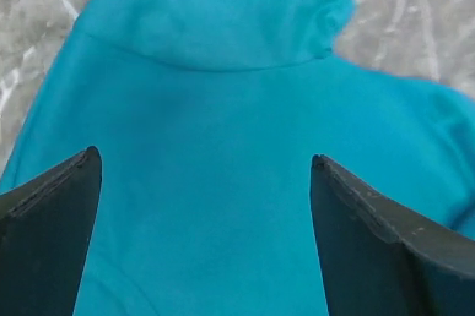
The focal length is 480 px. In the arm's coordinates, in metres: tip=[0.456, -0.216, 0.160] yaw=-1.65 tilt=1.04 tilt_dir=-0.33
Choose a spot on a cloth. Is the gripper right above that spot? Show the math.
Cloth: pixel (198, 70)
Where the gripper would land: (123, 160)
Gap right in the image: about 0.043 m
Gap up in the image: about 0.056 m
Image right, in the arm's axes = (cos(yaw), sin(yaw)) = (cos(-1.65), sin(-1.65)) = (-0.079, -0.997)
Image up, in the arm's axes = (-sin(yaw), cos(yaw)) = (0.997, -0.079)
Move = gap right * image right + gap up * image up = 0.043 * (-0.079, -0.997) + 0.056 * (0.997, -0.079) = (0.052, -0.047) m
Goal = tip + move = (0.456, -0.216) + (0.052, -0.047) = (0.508, -0.263) m
Length of the move = sqrt(0.052^2 + (-0.047)^2) = 0.070 m
Lined up (within 0.02 m)? 0.070 >= 0.02, so no
